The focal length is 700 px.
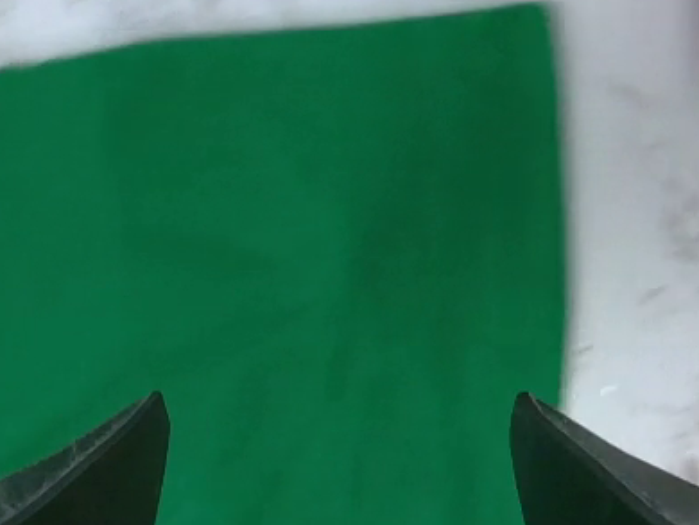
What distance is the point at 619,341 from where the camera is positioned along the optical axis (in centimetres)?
23.3

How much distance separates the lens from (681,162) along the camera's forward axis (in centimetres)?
22.6

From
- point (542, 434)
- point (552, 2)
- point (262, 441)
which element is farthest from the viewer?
point (262, 441)

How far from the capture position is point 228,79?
9.51 inches

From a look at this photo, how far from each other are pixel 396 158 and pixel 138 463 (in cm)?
14.2

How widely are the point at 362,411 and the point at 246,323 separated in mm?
52

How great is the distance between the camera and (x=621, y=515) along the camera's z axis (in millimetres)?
88

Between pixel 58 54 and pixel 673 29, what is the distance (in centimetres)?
20.4

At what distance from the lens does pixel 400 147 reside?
235 millimetres

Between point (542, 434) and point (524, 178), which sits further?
point (524, 178)

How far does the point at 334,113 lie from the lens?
0.238 meters

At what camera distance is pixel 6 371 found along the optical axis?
0.262 meters

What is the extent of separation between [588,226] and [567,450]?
0.136m

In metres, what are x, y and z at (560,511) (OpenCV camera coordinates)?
(0.035, 0.041, 0.112)

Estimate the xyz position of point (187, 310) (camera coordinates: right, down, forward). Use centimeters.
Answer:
(-5.8, 1.8, 25.0)

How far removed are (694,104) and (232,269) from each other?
0.160 m

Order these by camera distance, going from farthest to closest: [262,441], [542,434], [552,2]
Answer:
[262,441]
[552,2]
[542,434]

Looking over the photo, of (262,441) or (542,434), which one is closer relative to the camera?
(542,434)

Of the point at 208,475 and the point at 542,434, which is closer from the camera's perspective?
the point at 542,434

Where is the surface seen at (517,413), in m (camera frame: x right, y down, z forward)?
(0.034, 0.031, 0.142)

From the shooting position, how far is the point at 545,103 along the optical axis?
0.229 metres

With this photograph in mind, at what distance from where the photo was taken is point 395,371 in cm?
24.2

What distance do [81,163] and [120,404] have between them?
0.088 metres
